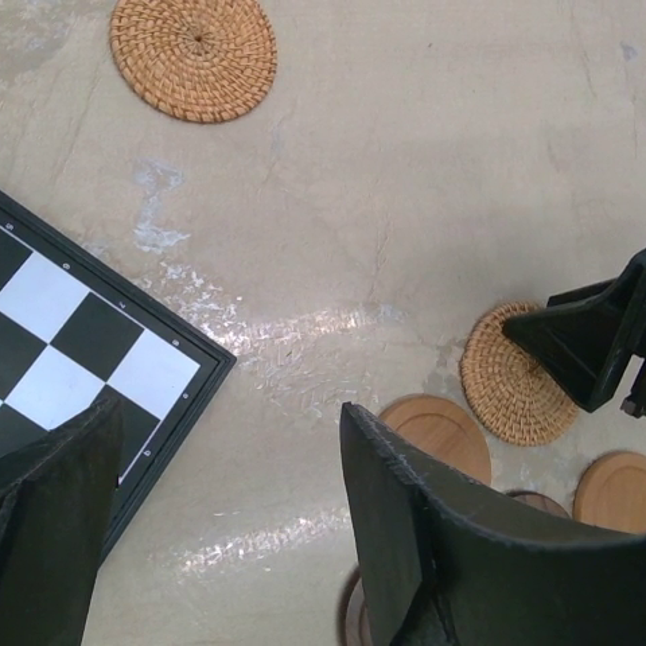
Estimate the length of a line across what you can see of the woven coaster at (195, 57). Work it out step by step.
Actual size ≈ 10.3 cm
Edges: (116, 61), (275, 61)
Apparent size = 275 - 116 = 159 px
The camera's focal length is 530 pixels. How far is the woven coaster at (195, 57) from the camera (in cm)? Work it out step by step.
Distance = focal length * actual size / apparent size = 530 * 10.3 / 159 = 34.3 cm
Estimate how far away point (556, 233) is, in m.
0.390
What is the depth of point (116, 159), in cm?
31.4
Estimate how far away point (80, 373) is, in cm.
27.1
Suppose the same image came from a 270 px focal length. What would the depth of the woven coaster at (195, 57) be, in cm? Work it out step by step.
Distance = focal length * actual size / apparent size = 270 * 10.3 / 159 = 17.5 cm
